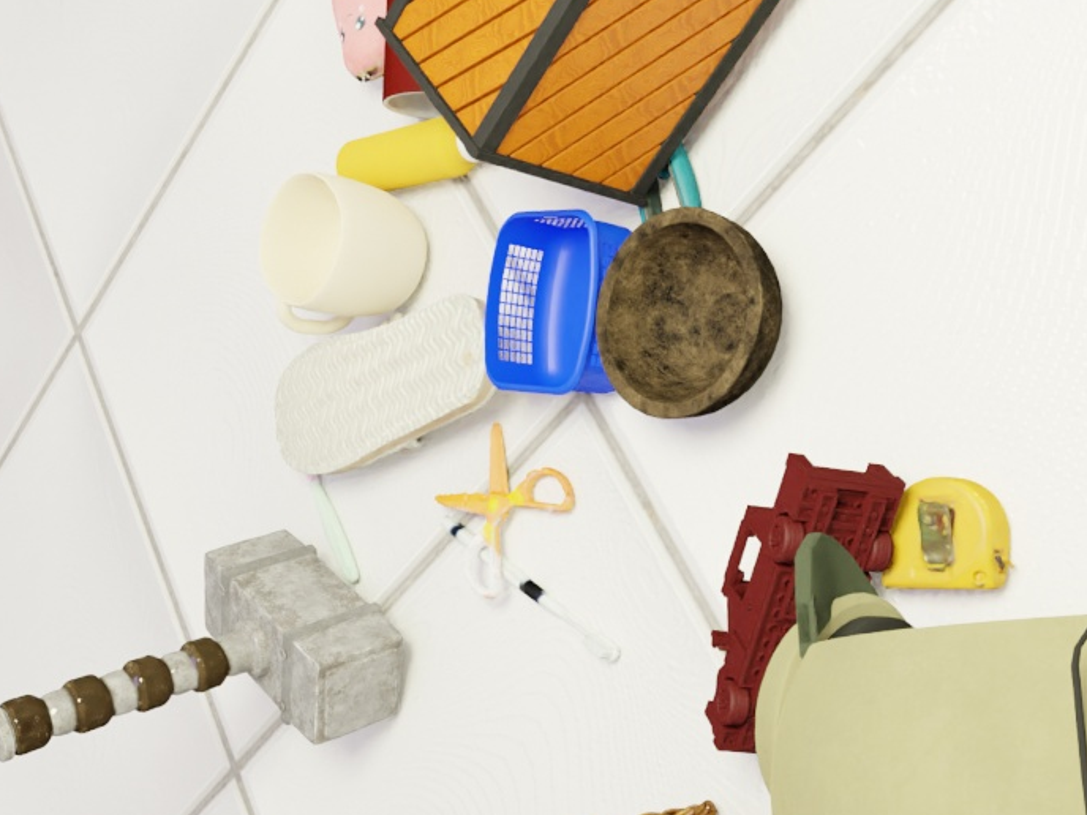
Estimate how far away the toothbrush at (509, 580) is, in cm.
97.8
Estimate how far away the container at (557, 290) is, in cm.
92.5
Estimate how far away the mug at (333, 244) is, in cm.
105.9
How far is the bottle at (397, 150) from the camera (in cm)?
104.8
